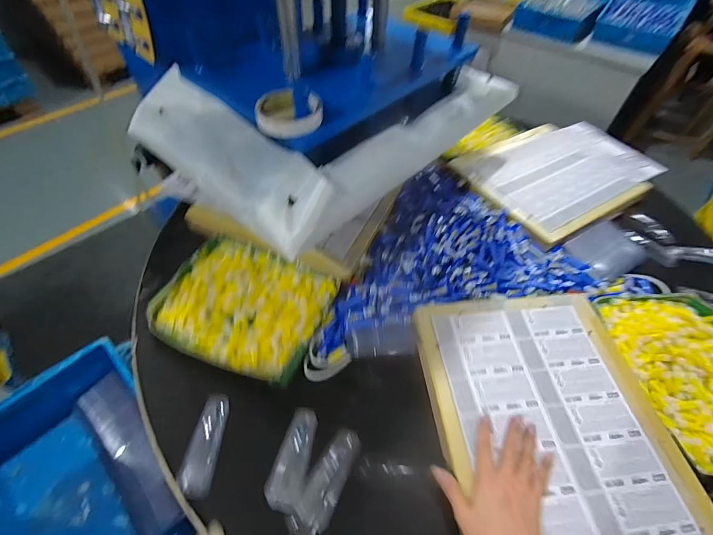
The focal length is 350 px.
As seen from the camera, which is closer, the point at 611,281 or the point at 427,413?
the point at 427,413

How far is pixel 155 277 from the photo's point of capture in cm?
60.4

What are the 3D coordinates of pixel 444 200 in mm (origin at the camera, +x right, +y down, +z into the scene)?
(185, -141, 736)

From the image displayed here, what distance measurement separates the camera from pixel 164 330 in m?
0.54

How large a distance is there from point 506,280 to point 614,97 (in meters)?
2.17

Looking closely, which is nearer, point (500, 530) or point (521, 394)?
point (500, 530)

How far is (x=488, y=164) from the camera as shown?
0.82m

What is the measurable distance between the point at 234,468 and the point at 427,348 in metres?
0.30

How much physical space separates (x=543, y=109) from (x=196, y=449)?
2684mm

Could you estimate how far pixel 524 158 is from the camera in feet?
2.77

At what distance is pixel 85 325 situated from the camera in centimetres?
141.0

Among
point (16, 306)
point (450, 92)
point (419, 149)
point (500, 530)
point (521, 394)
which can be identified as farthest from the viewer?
point (16, 306)

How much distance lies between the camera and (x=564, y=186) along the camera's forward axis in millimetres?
779

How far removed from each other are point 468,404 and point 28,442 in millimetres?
844

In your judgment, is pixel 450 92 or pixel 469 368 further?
pixel 450 92

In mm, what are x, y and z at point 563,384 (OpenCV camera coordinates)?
(291, 165, 491)

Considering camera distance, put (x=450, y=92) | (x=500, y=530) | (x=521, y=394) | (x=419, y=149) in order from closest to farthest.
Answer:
(x=500, y=530) < (x=521, y=394) < (x=419, y=149) < (x=450, y=92)

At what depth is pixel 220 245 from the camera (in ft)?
2.12

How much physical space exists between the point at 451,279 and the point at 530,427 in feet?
0.84

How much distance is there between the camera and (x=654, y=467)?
17.02 inches

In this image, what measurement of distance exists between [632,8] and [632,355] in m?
2.48

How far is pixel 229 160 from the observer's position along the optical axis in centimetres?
52.6

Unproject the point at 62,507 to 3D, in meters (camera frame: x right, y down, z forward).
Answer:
(-0.527, 0.431, 0.626)
